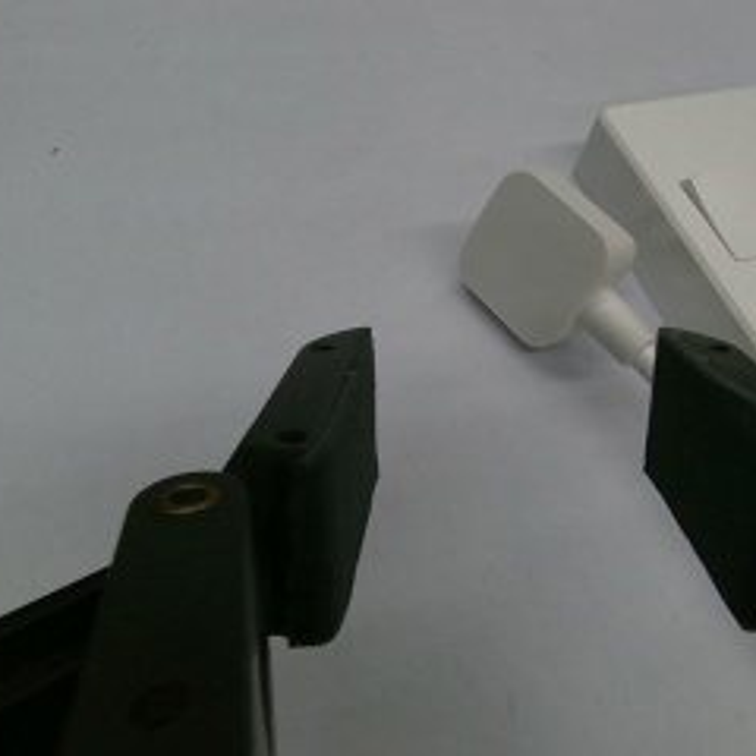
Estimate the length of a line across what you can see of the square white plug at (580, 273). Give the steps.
Real span ≈ 3.8 cm
Edges: (522, 342), (619, 227)
Apparent span = √((619 − 522)² + (342 − 227)²) = 150 px
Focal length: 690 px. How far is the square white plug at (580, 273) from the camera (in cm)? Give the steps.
Depth = focal length × real span / apparent span = 690 × 3.8 / 150 = 17.5 cm
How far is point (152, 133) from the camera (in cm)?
20.4
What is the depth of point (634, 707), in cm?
14.1
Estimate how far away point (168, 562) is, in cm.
6.3
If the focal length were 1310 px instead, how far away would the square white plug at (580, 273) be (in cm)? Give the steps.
Depth = focal length × real span / apparent span = 1310 × 3.8 / 150 = 33.2 cm
